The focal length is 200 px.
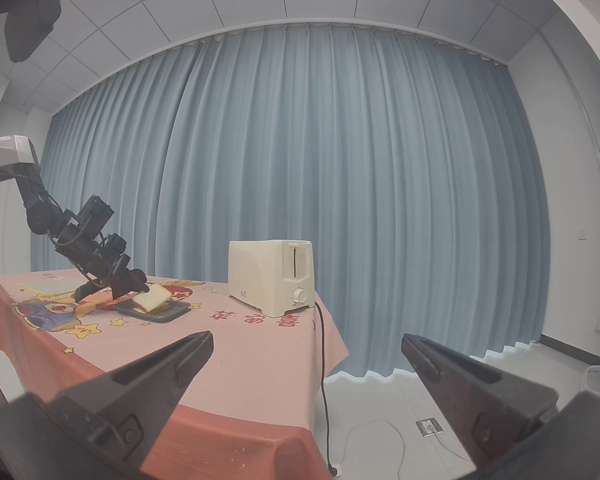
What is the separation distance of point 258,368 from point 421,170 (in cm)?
142.0

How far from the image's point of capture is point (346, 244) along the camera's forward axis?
1.221 meters

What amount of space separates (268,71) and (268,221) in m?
1.204

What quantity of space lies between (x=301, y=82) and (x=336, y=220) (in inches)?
41.87

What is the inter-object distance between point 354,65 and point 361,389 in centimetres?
229.2

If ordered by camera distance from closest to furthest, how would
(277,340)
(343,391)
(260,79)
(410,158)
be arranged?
(277,340)
(343,391)
(410,158)
(260,79)

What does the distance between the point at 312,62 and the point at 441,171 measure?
1.278 meters

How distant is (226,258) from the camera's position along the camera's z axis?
1256mm

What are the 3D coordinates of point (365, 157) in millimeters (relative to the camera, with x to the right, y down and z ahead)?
(419, -528, 1197)

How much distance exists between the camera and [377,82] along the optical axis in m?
1.208

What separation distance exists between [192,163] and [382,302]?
1.588m

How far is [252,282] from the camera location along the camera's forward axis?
17.66 inches

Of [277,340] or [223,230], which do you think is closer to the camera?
[277,340]

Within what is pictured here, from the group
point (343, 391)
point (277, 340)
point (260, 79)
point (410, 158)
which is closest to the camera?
point (277, 340)

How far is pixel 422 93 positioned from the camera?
117.6 cm

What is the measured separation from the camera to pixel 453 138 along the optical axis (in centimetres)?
114.0

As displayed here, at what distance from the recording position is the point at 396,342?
1.166 metres

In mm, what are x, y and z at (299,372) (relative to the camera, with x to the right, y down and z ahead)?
(-1, 161, 219)

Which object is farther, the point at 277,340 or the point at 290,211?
the point at 290,211

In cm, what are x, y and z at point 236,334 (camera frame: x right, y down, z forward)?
(-10.8, 16.0, 31.6)

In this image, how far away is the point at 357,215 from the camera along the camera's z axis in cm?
120.6

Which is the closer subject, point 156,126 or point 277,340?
point 277,340

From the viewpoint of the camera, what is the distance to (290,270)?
0.433m
